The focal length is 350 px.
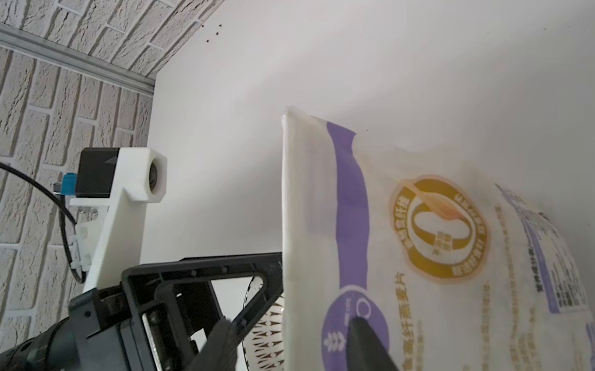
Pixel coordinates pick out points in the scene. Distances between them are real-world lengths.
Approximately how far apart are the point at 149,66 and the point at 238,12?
36.6 centimetres

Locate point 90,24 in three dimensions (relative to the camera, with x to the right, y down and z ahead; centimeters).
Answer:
(-46.0, -33.4, 73.5)

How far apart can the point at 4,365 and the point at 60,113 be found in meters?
0.73

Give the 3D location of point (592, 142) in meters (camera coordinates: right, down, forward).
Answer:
(0.186, -0.026, 0.218)

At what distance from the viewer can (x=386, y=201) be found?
139 millimetres

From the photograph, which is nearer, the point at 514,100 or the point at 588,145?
the point at 588,145

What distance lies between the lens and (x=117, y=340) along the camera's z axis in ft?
0.58

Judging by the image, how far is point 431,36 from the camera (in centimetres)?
31.5

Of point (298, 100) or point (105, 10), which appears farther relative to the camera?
point (105, 10)

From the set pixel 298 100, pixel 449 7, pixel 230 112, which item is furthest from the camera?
pixel 230 112

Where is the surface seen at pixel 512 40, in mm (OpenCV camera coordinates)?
(168, -106, 261)

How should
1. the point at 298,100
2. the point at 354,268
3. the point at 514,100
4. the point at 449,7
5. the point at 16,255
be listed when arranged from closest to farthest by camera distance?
1. the point at 354,268
2. the point at 514,100
3. the point at 449,7
4. the point at 298,100
5. the point at 16,255

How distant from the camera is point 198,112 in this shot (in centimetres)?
67.9

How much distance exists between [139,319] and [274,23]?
46.7 cm

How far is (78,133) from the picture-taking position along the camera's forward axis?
2.612ft

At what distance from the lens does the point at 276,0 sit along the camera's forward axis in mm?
534

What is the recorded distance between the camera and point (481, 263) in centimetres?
14.8

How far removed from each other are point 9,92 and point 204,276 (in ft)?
2.64

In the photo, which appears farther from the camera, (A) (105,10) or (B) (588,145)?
(A) (105,10)

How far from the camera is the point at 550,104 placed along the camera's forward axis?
23.7 centimetres

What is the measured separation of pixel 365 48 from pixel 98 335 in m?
0.34

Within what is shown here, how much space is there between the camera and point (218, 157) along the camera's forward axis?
0.59 m

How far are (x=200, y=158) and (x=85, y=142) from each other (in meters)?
0.36
